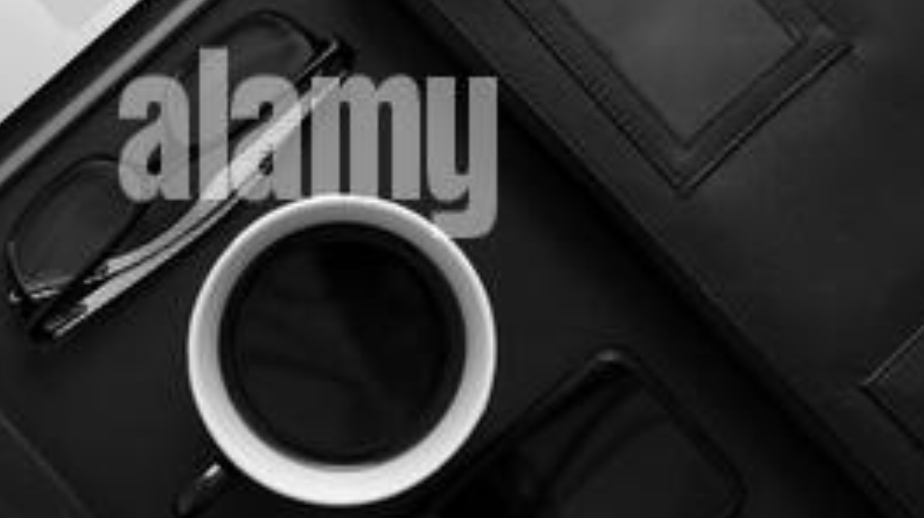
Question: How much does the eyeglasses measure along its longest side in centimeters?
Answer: 14.1

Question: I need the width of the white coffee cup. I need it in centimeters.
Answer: 9.6

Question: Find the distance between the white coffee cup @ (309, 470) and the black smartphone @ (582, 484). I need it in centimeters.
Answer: 10.4

